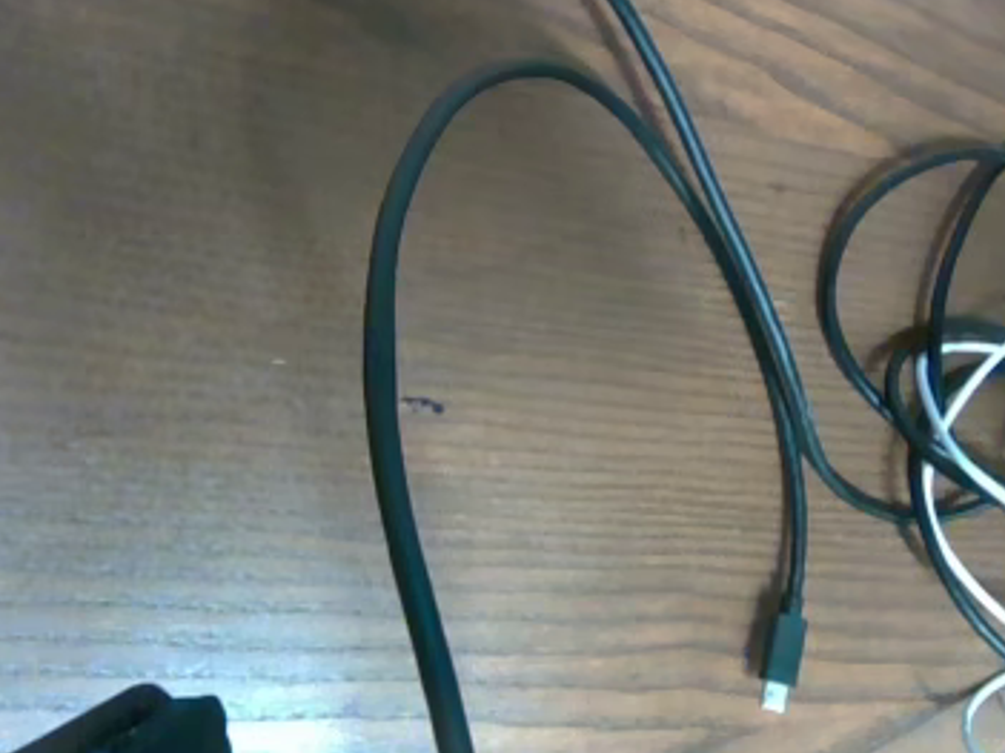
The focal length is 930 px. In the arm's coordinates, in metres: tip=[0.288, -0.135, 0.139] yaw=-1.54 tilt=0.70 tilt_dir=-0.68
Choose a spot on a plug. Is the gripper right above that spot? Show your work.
Plug: pixel (791, 628)
Going straight down, the gripper lands at: (340, 551)
Offset right in the image: about 0.128 m
Offset up in the image: about -0.028 m
Image right, in the arm's axes = (cos(yaw), sin(yaw)) = (cos(-1.54), sin(-1.54)) = (0.031, -1.000)
Image up, in the arm's axes = (-sin(yaw), cos(yaw)) = (1.000, 0.031)
Move = offset right * image right + offset up * image up = 0.128 * (0.031, -1.000) + (-0.028) * (1.000, 0.031) = (-0.024, -0.129) m
Goal = tip + move = (0.288, -0.135) + (-0.024, -0.129) = (0.264, -0.264) m
Distance to move = sqrt((-0.024)^2 + (-0.129)^2) = 0.131 m
Lined up (within 0.02 m)? 0.131 >= 0.02, so no
